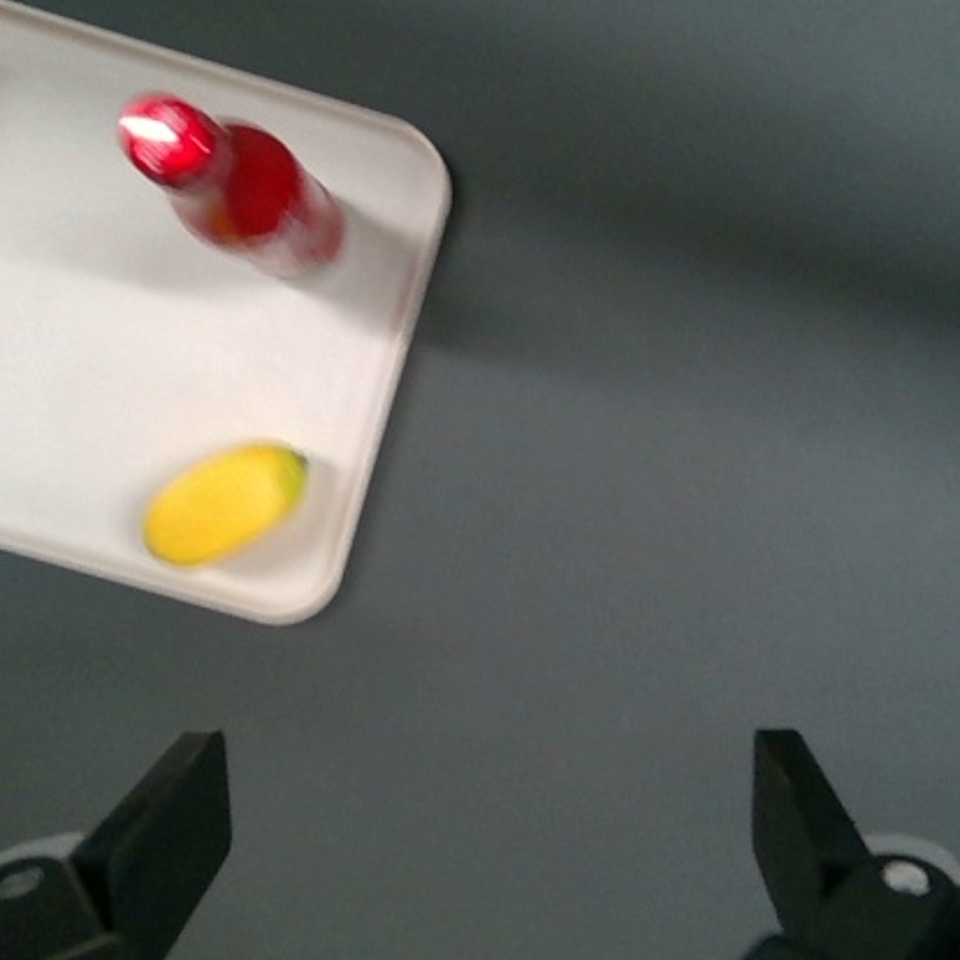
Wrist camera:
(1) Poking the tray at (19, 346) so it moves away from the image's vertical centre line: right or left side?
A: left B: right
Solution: B: right
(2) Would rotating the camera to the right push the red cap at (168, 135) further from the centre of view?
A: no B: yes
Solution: B: yes
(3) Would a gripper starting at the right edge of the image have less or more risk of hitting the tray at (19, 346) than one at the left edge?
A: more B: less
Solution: B: less
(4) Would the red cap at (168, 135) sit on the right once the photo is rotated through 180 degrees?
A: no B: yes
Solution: B: yes
